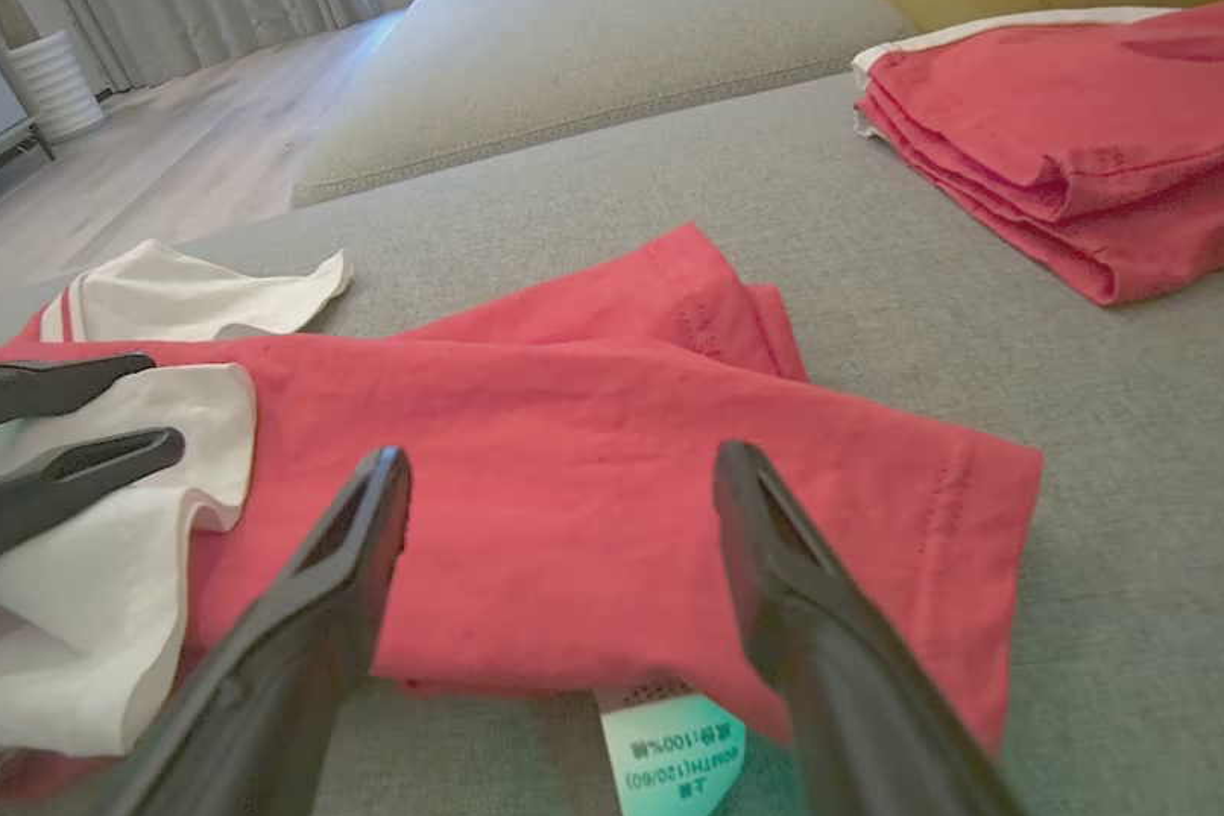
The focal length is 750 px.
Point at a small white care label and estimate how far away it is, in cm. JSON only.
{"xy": [675, 737], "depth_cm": 13.4}
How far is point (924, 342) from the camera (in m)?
0.211
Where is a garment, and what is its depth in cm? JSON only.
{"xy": [1174, 145], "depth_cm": 20.5}
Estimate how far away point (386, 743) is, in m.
0.164
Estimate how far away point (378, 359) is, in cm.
20.6
